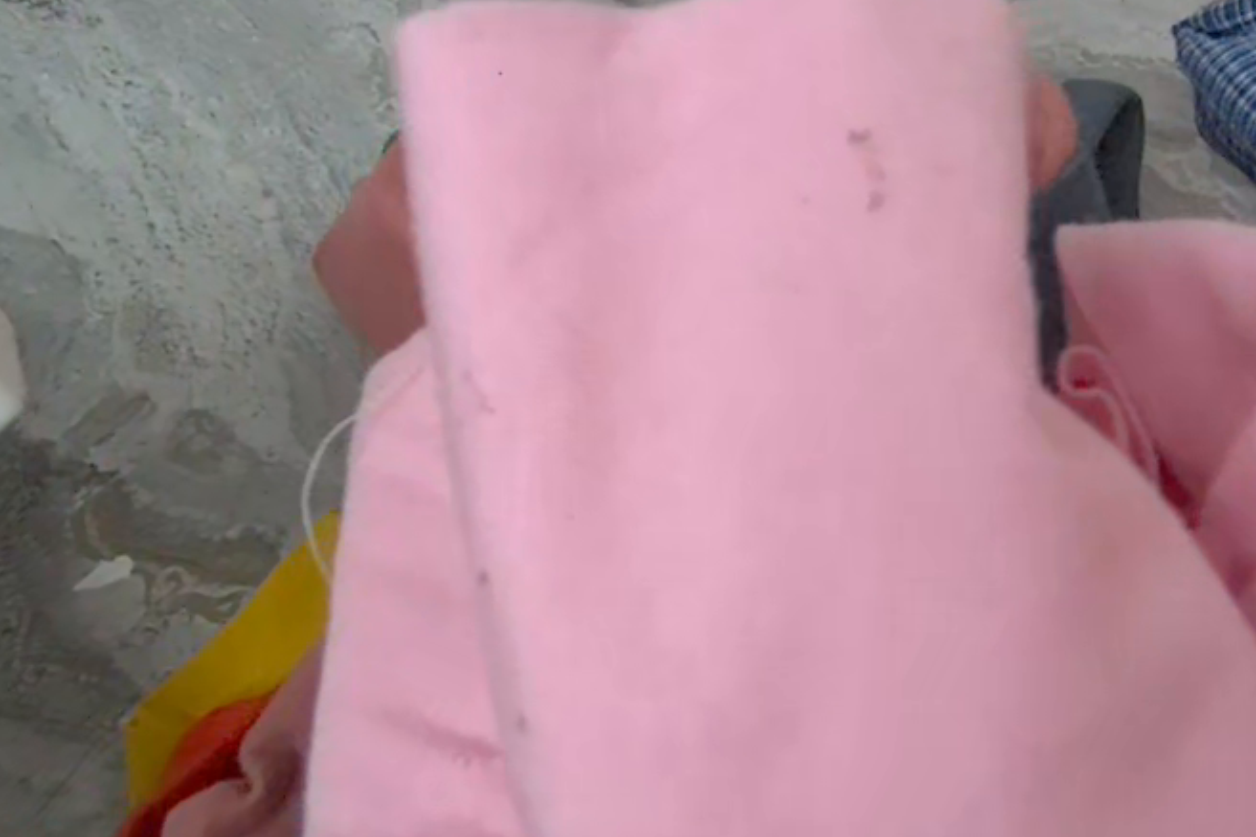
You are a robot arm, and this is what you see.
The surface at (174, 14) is 0.0 centimetres above the work surface.
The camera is 24.9 centimetres above the work surface.
